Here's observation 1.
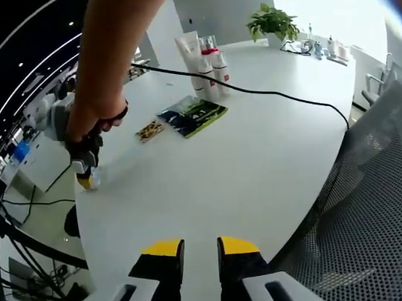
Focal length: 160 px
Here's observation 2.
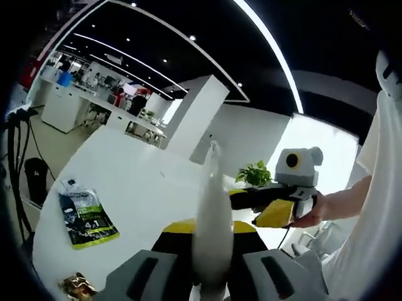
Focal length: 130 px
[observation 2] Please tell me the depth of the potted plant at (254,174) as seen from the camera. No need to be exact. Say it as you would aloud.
forty-seven inches
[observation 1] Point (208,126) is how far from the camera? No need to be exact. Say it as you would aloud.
twelve inches
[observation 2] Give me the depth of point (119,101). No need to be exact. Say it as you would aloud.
one hundred twenty-two inches
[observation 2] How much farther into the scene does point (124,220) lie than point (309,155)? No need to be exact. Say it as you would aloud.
four inches
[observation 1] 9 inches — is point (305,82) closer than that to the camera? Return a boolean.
false
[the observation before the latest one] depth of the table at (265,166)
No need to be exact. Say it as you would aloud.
eight inches
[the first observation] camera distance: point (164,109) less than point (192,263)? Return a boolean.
false
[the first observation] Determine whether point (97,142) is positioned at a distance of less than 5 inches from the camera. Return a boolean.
false
